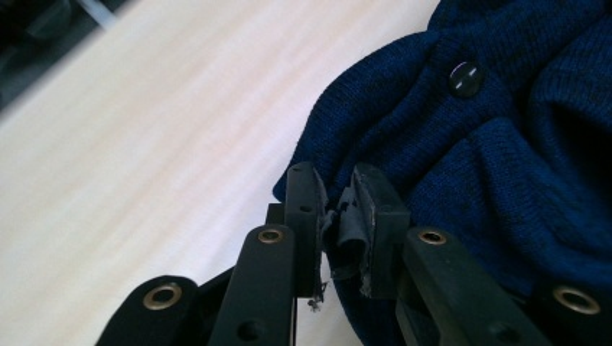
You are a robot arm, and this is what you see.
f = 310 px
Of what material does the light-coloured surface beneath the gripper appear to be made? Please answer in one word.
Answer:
Wood
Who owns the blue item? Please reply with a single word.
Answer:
Unknown
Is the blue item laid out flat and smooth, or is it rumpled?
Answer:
The blue item is rumpled, with visible folds.
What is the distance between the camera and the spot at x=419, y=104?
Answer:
It's 0.096 m away.
